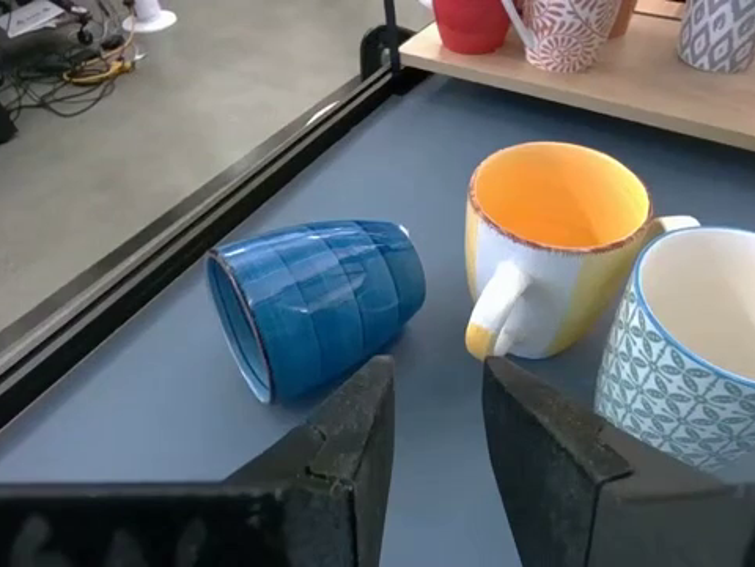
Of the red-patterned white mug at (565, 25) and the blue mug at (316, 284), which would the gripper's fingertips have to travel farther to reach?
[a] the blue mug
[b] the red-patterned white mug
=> [b]
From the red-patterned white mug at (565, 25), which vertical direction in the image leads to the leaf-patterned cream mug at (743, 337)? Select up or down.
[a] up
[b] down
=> [b]
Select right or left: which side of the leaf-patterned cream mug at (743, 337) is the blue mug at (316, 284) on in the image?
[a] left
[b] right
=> [a]
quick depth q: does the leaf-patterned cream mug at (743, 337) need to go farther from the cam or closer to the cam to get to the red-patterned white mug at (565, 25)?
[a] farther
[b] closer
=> [a]
